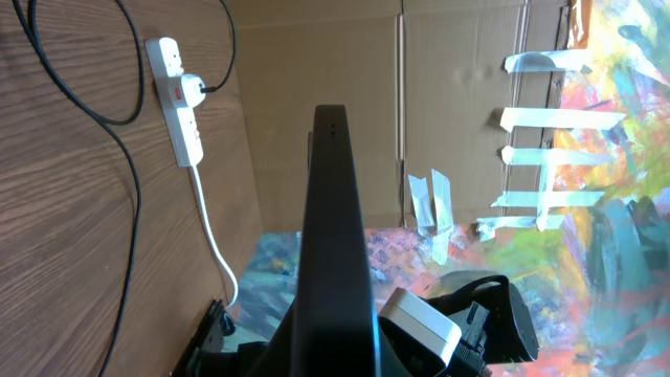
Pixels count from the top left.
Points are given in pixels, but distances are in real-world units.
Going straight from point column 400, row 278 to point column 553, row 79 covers 28.7 inches.
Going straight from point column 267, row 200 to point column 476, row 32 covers 29.0 inches.
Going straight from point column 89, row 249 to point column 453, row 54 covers 34.2 inches.
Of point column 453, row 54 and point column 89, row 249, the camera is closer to point column 89, row 249.
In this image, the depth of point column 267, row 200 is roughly 41.4 inches.
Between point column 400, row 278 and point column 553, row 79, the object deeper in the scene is point column 400, row 278.
